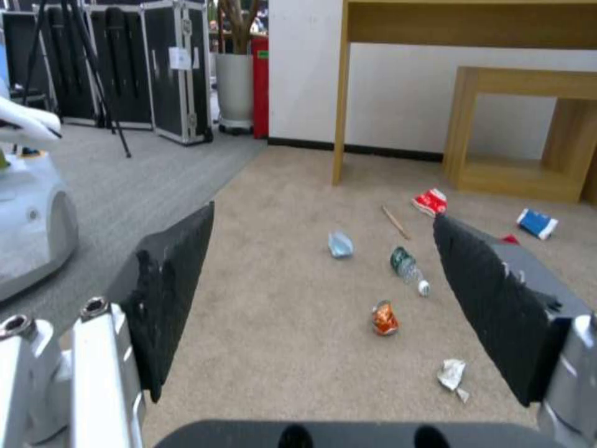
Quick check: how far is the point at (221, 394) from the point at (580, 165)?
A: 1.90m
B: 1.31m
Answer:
A
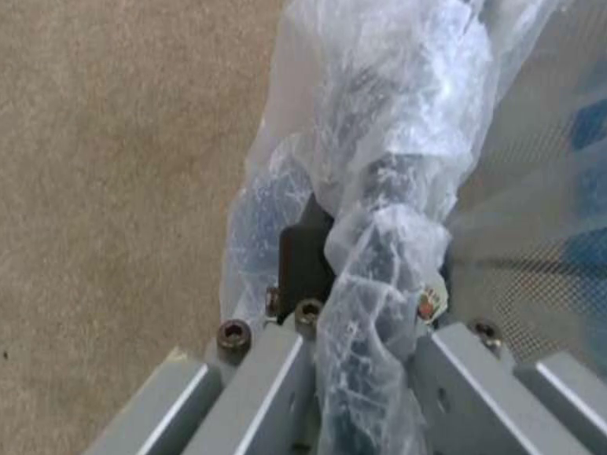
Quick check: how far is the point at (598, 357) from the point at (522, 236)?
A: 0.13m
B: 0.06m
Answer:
B
